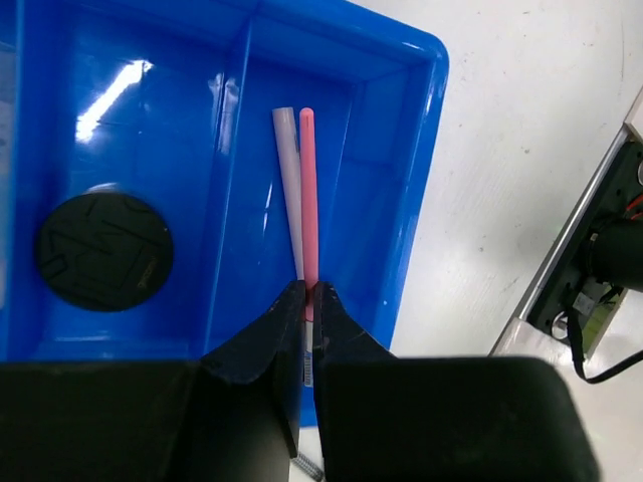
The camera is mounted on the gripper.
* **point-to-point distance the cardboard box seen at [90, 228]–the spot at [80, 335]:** not in this picture
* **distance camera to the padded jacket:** can't see any padded jacket
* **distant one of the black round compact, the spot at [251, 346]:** the black round compact
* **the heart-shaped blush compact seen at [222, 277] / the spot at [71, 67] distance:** heart-shaped blush compact not visible
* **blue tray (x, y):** [422, 151]
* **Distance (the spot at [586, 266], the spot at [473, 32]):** 0.24 m
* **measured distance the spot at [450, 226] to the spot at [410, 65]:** 0.15 m
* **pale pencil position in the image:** [285, 171]
